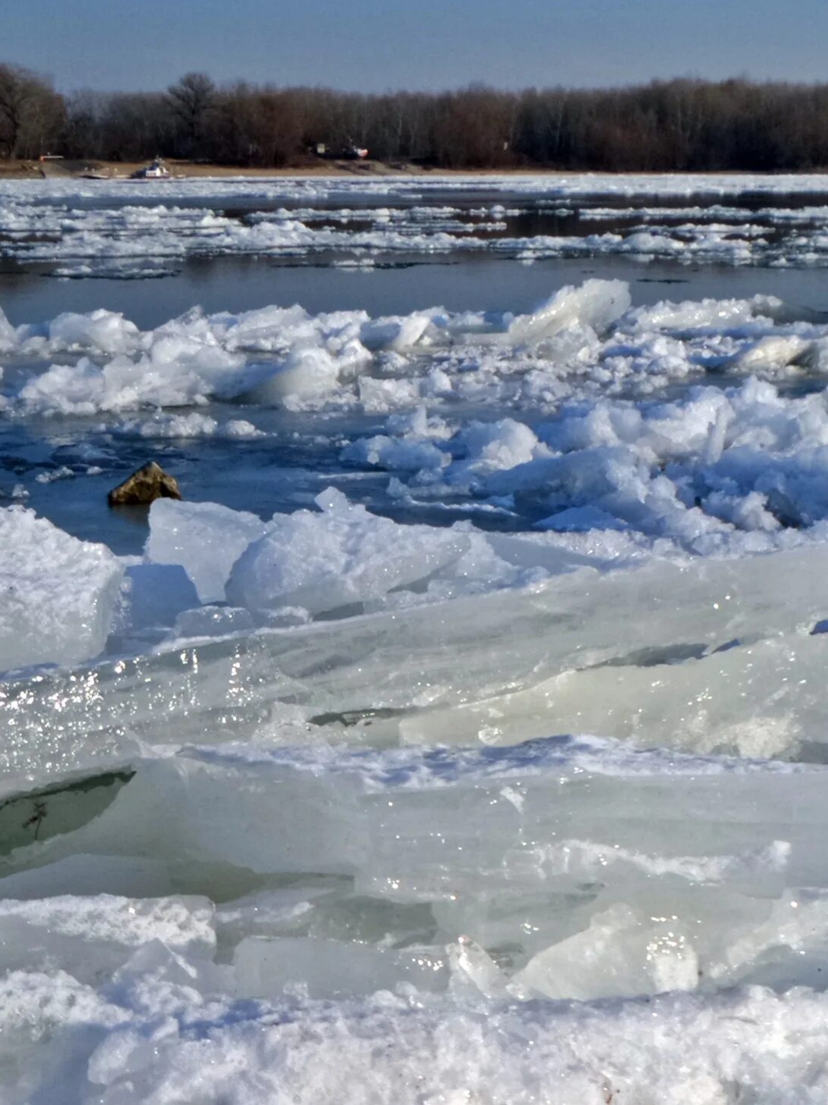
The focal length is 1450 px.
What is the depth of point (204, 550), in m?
3.211
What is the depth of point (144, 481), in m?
5.355
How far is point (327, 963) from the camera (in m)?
1.734
